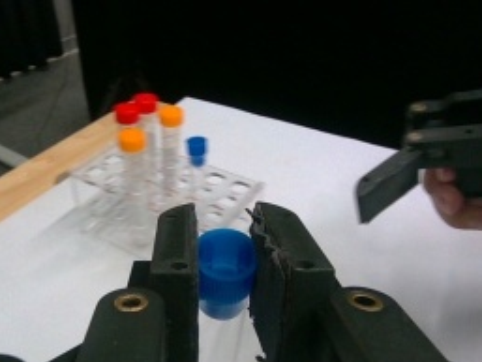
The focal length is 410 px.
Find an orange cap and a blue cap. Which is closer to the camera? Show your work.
Orange cap: at (132, 135), depth ~ 31.2 cm
Blue cap: at (227, 261), depth ~ 10.0 cm
Depths: 10.0 < 31.2
Closer: blue cap
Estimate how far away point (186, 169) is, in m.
0.37
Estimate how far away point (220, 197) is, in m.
0.34
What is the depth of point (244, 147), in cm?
53.8
